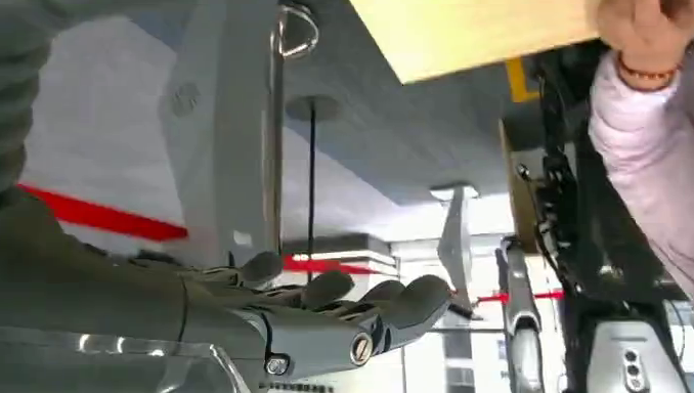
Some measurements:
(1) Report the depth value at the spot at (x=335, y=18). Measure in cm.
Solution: 157.0 centimeters
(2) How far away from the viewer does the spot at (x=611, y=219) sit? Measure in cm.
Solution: 86.9 centimeters
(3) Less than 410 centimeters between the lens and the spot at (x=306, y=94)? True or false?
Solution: true
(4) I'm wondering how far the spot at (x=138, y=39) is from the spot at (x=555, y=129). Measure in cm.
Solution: 165.0 centimeters
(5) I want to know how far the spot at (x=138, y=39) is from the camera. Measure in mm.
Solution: 1598 millimeters
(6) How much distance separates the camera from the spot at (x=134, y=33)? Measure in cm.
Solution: 156.2 centimeters
